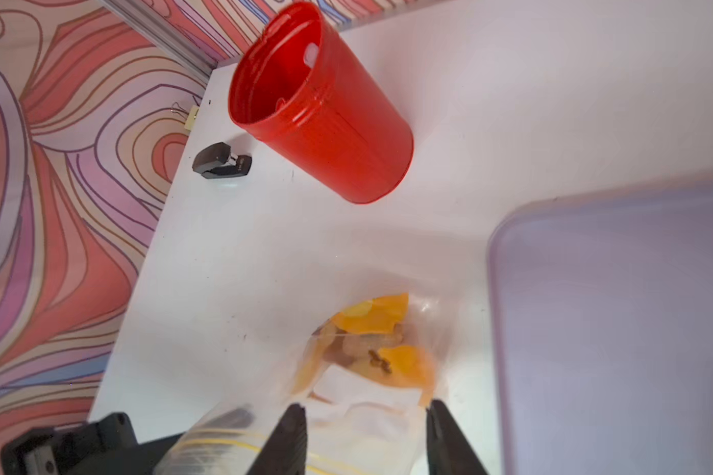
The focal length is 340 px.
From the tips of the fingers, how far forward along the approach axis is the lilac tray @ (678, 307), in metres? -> Around 0.115 metres
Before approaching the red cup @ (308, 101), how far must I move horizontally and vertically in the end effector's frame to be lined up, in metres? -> 0.048 metres left and 0.051 metres up
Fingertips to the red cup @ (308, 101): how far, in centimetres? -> Around 21.2 centimetres
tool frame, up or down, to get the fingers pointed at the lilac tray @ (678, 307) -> Down
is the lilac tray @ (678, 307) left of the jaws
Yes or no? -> No
